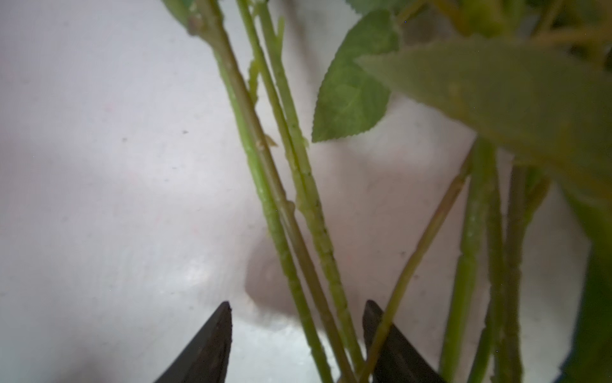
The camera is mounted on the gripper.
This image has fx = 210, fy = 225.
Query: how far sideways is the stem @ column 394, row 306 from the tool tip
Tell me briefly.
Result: Close to 4.7 centimeters to the right.
